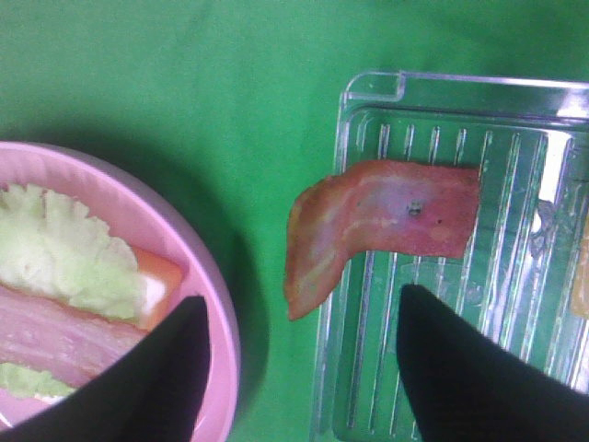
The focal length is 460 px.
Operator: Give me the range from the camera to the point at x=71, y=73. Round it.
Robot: approx. 23 centimetres
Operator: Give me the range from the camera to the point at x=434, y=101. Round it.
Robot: approx. 17 centimetres
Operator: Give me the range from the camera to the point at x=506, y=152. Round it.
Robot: approx. 20 centimetres
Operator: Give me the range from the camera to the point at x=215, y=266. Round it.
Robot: approx. 22 centimetres
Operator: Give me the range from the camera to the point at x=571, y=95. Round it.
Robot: approx. 16 centimetres
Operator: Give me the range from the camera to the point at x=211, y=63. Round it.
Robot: approx. 22 centimetres
